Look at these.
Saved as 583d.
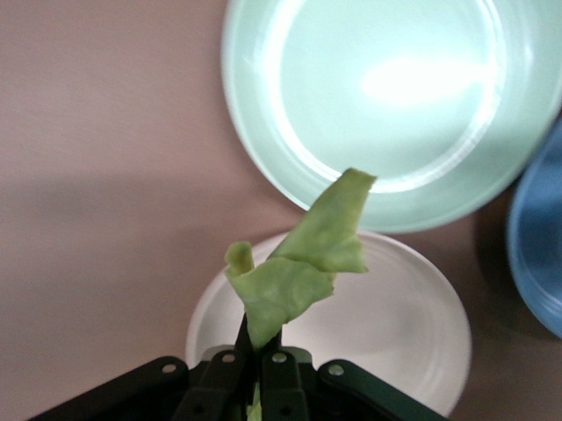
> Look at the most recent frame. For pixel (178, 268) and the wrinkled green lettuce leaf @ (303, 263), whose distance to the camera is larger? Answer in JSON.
{"value": "pixel (178, 268)"}
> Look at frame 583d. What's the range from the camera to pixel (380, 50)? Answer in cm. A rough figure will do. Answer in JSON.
{"value_cm": 21}
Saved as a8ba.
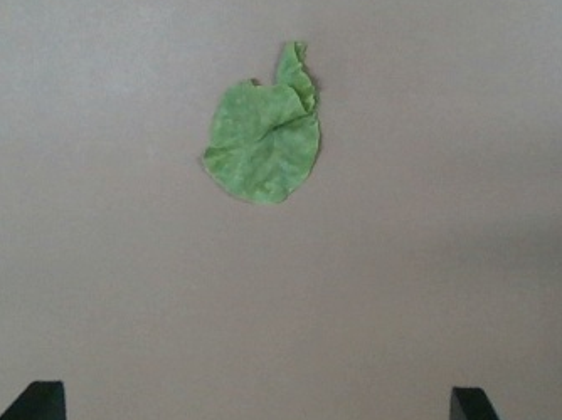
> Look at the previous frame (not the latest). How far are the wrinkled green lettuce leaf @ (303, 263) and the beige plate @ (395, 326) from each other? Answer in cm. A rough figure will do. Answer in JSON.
{"value_cm": 16}
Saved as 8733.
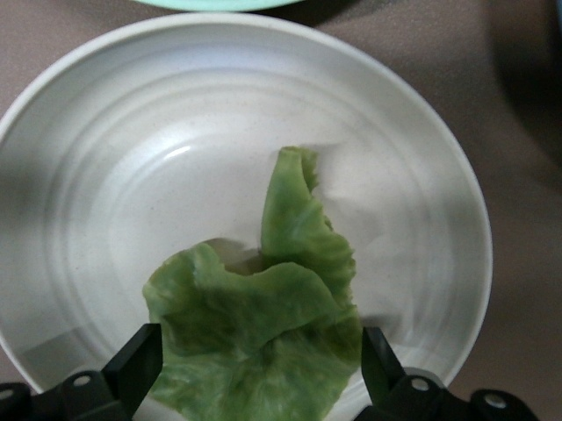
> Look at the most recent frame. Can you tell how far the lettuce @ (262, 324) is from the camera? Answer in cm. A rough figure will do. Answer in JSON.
{"value_cm": 14}
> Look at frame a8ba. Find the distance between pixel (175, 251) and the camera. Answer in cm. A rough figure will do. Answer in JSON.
{"value_cm": 63}
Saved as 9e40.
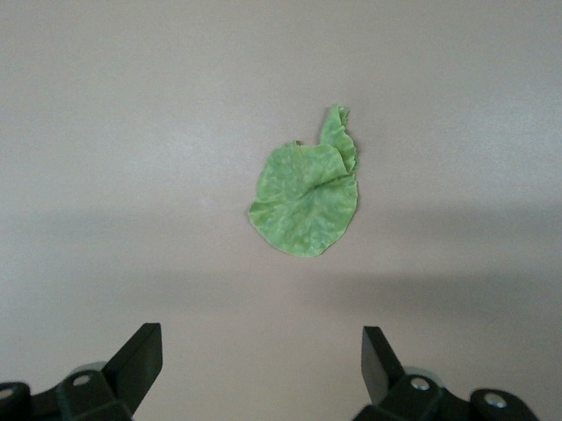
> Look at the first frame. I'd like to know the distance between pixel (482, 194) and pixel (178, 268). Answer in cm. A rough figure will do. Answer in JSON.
{"value_cm": 21}
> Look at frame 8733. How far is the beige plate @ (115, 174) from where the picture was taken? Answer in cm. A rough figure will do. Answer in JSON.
{"value_cm": 13}
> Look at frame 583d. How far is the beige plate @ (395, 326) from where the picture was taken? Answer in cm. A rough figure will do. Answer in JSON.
{"value_cm": 25}
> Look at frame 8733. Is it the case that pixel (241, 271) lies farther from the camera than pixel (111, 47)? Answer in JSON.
{"value": true}
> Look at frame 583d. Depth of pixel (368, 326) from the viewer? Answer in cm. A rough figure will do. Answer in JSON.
{"value_cm": 25}
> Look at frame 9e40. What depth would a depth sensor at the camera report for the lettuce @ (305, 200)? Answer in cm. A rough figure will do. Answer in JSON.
{"value_cm": 34}
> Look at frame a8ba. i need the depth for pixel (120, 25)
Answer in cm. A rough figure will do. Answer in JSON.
{"value_cm": 60}
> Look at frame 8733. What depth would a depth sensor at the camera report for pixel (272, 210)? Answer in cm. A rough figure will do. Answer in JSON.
{"value_cm": 13}
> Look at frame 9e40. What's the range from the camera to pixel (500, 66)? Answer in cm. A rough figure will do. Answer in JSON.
{"value_cm": 31}
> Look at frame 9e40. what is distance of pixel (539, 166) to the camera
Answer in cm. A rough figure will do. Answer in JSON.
{"value_cm": 31}
